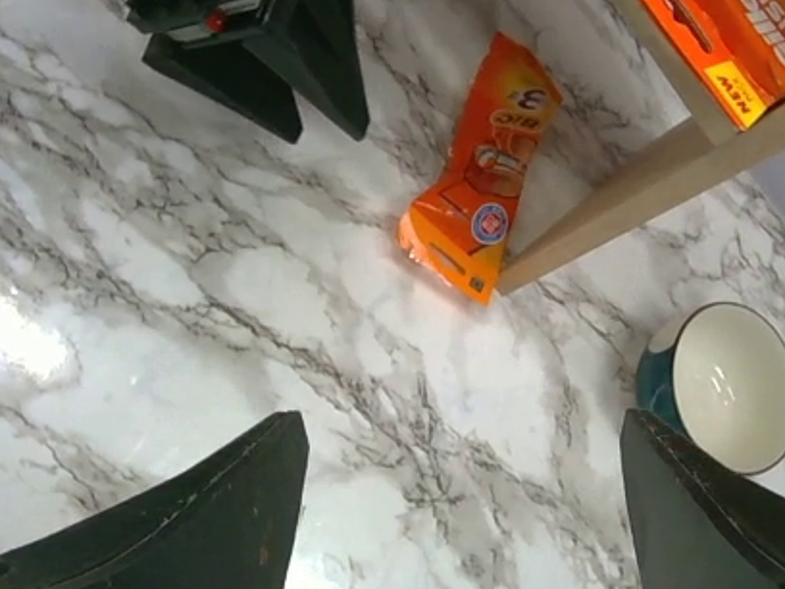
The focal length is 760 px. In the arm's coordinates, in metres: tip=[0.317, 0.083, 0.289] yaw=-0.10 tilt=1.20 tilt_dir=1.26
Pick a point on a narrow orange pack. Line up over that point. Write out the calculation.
Narrow orange pack: pixel (455, 230)
Where the gripper would land: (221, 499)
Error right in the image ≈ 0.116 m
Error up in the image ≈ 0.158 m
Image right, in the arm's axes = (cos(yaw), sin(yaw)) = (cos(-0.10), sin(-0.10)) = (0.995, -0.100)
Image up, in the arm's axes = (-sin(yaw), cos(yaw)) = (0.100, 0.995)
Move = error right × image right + error up × image up = 0.116 × (0.995, -0.100) + 0.158 × (0.100, 0.995) = (0.131, 0.146) m
Target = tip + move = (0.317, 0.083) + (0.131, 0.146) = (0.448, 0.229) m
Length of the move = √(0.131² + 0.146²) = 0.196 m
Lined up before moving (within 0.02 m)? 0.196 ≥ 0.02, so no
